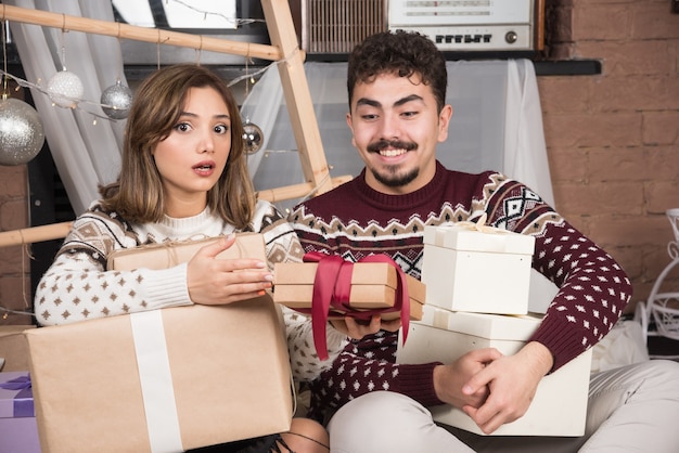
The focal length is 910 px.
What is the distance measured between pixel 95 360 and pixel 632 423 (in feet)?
2.61

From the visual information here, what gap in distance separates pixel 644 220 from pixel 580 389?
55.2 inches

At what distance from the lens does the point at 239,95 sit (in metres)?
2.62

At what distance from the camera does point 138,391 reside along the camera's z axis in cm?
123

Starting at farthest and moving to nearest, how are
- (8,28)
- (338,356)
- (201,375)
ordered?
1. (8,28)
2. (338,356)
3. (201,375)

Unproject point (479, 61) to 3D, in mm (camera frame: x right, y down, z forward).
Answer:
(394, -464, 2551)

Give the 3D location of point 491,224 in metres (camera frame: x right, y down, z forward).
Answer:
(0.27, 0.00, 1.62)

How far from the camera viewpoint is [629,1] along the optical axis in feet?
8.57

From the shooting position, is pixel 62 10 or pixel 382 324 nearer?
pixel 382 324

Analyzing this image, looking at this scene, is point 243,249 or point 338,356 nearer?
point 243,249

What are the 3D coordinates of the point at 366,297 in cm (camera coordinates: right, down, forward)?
(3, 9, 115)

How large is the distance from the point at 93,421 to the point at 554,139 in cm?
177

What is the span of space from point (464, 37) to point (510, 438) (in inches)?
56.1

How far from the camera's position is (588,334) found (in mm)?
1392

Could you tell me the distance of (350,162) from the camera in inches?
99.3

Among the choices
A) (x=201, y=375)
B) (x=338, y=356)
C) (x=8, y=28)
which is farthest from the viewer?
(x=8, y=28)

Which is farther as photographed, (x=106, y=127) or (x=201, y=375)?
(x=106, y=127)

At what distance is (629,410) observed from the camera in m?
1.40

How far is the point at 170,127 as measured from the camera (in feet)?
4.89

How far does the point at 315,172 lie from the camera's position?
7.13ft

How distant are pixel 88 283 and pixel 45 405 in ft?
0.59

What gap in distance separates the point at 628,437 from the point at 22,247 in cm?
161

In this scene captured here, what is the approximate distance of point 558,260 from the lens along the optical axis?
155 centimetres
